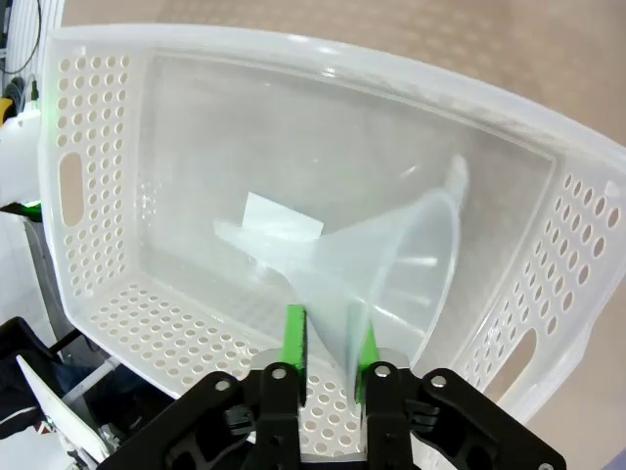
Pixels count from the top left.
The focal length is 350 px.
<question>Of the white basket at pixel [109, 295] and the translucent funnel at pixel [401, 258], which lies nearer to the camera?
Options: the white basket | the translucent funnel</question>
<answer>the translucent funnel</answer>
<question>Check the photo: how much farther is point [362, 197] than point [599, 232]?
Options: 313 millimeters | 171 millimeters | 94 millimeters | 571 millimeters</question>
<answer>94 millimeters</answer>
<question>Which has the larger depth value, point [563, 55] or point [458, 410]?
Options: point [563, 55] | point [458, 410]</question>
<answer>point [563, 55]</answer>
<question>Estimate the camera's range to point [27, 226].
Options: 8556 millimeters | 1834 millimeters | 3064 millimeters | 5120 millimeters</question>
<answer>1834 millimeters</answer>
